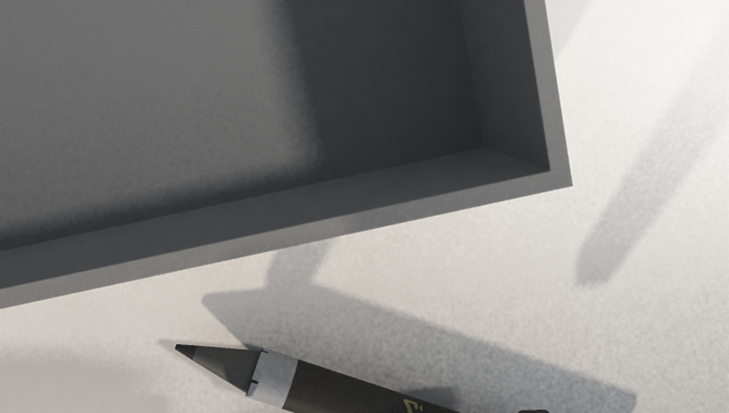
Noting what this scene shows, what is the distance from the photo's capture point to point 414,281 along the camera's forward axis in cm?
13.9

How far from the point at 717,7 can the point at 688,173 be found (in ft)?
0.115

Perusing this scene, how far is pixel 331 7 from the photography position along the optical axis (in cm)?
12.5

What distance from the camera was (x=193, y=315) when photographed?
5.44 inches

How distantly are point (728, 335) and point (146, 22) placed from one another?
0.145 metres

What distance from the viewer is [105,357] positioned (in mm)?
139

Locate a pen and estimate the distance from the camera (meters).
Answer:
(301,383), 0.131 meters

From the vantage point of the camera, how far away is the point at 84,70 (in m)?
0.125

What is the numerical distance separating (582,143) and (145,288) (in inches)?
3.94

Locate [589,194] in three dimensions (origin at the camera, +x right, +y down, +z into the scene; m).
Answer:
(0.049, -0.003, 0.137)

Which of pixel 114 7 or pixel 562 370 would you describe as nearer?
pixel 114 7

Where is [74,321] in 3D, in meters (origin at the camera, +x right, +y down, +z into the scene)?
(-0.064, 0.025, 0.137)

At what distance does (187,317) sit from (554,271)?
0.082 metres

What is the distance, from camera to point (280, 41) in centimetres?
12.6

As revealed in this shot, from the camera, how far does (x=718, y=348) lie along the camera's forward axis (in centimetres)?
14.4

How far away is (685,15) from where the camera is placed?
13.1 centimetres
